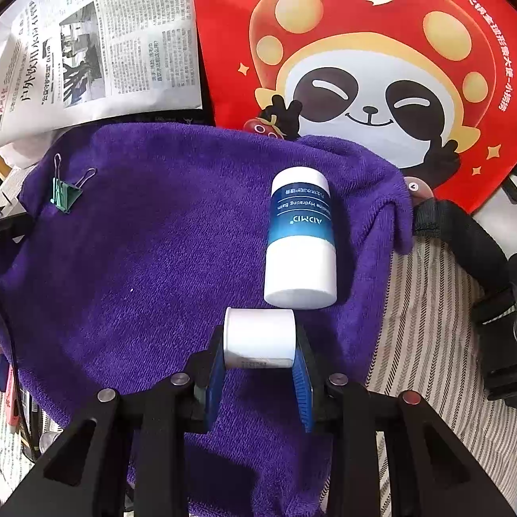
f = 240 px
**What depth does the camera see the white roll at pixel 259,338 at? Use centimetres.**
9.9cm

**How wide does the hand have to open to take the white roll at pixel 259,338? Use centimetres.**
3.0cm

